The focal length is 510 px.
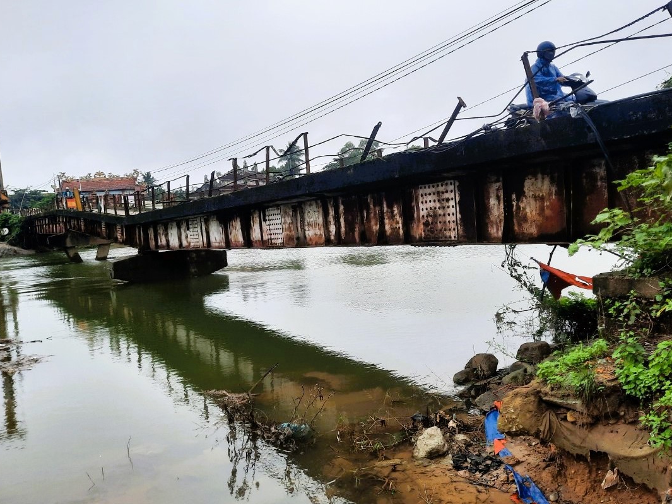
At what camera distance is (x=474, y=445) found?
530 centimetres

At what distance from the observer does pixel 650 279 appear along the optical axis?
435 centimetres

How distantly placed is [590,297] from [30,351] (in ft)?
38.6

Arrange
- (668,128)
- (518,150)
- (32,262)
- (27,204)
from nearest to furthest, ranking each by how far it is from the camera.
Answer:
(668,128), (518,150), (32,262), (27,204)

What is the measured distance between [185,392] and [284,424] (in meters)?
2.74

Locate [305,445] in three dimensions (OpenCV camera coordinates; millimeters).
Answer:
(-346, 2224, 5827)

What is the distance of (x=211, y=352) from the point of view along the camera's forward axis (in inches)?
420

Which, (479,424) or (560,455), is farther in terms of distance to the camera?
(479,424)

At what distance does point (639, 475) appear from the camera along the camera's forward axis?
349 cm

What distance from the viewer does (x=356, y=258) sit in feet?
85.1

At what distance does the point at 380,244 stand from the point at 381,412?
4018mm

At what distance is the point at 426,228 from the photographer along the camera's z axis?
8872 millimetres

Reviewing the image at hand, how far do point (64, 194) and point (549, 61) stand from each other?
46477mm

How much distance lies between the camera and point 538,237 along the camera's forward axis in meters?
7.17

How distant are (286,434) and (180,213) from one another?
41.5ft

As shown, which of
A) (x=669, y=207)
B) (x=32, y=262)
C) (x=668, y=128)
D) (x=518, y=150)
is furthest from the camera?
(x=32, y=262)

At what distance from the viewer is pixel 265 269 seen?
2425cm

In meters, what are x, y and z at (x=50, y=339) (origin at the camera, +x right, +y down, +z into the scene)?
(-6.89, 2.11, 12.38)

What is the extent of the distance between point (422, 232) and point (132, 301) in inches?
508

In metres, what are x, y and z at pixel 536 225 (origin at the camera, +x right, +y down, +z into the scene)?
(2.86, -0.38, 7.18)

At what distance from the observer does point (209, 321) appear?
14.0 meters

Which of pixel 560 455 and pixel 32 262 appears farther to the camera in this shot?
pixel 32 262

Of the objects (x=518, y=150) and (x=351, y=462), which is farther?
(x=518, y=150)
